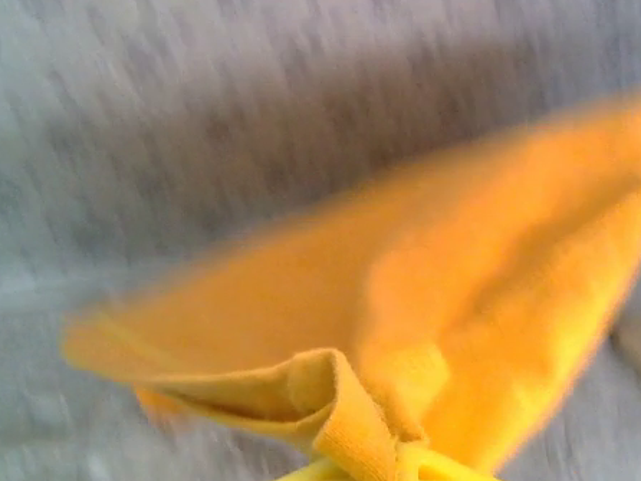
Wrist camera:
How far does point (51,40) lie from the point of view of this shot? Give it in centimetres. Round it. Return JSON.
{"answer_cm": 39}
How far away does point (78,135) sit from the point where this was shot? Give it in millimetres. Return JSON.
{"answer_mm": 451}
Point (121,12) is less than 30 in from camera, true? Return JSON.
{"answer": true}
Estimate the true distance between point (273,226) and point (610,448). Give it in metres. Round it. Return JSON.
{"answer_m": 0.42}
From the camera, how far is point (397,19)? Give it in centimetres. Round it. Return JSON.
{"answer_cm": 46}
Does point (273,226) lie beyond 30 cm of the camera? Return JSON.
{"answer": true}
